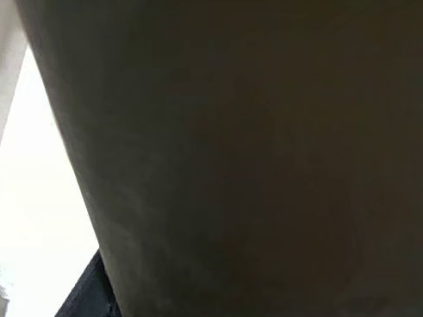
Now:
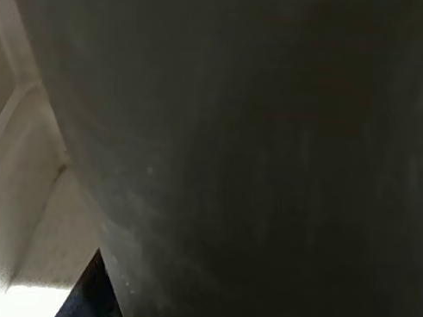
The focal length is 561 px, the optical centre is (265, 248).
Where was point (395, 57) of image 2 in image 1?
on the gripper
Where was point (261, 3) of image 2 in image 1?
on the gripper
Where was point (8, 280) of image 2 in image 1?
hidden
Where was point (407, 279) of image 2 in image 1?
on the gripper
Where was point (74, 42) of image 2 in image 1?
on the gripper
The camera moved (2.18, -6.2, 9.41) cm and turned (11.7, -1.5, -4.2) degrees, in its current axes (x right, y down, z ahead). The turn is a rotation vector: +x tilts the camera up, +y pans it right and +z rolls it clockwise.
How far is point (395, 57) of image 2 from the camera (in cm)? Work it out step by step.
Match in image 1: it moves with the camera, so can't triangulate
Depth by eye ≈ 4.2 cm
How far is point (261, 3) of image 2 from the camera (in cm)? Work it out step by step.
Match in image 1: it moves with the camera, so can't triangulate
Depth by eye ≈ 4.0 cm
